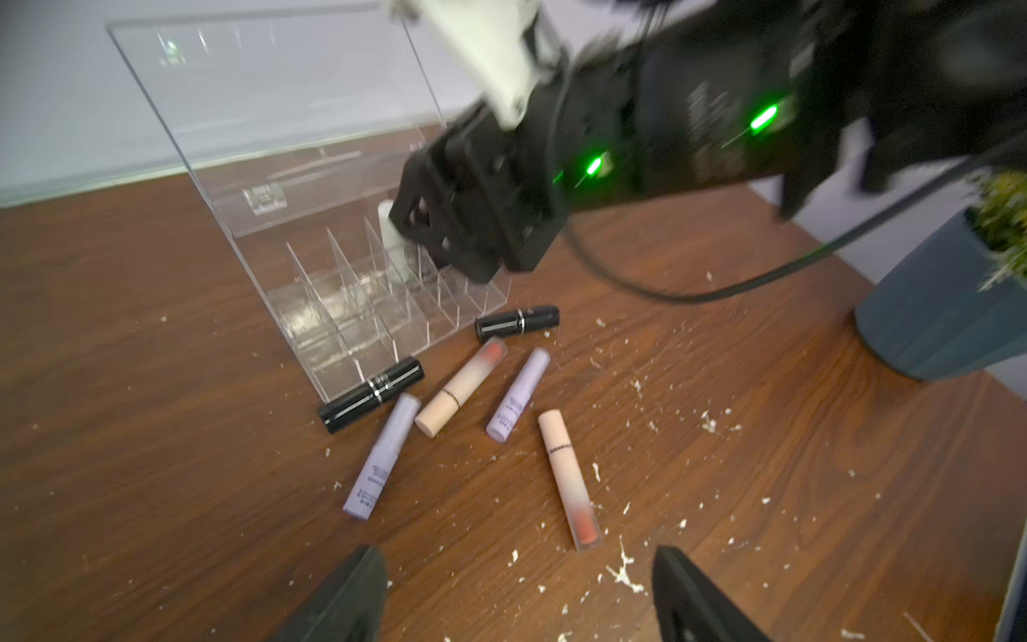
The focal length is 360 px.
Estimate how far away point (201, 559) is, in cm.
21.1
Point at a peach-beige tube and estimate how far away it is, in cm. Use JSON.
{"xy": [572, 489], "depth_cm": 25.5}
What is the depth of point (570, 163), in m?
0.155
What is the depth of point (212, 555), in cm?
21.3
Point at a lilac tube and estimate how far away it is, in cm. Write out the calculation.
Pixel: (519, 393)
Endpoints: (493, 438), (545, 350)
Apparent span = sqrt((545 - 493)**2 + (438 - 350)**2) = 102 px
Physical span ~ 8.2 cm
Depth = focal length * physical span / apparent span = 360 * 8.2 / 102 = 28.9 cm
